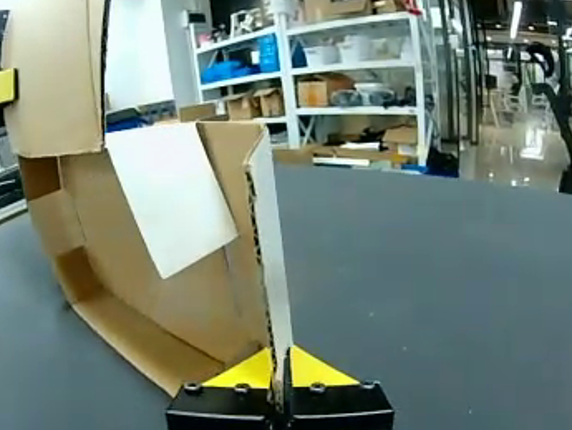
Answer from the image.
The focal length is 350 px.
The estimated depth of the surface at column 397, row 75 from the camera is 2.53 m.
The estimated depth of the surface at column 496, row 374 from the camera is 0.15 m.
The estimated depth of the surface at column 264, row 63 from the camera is 2.99 m.
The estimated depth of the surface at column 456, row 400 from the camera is 0.14 m.
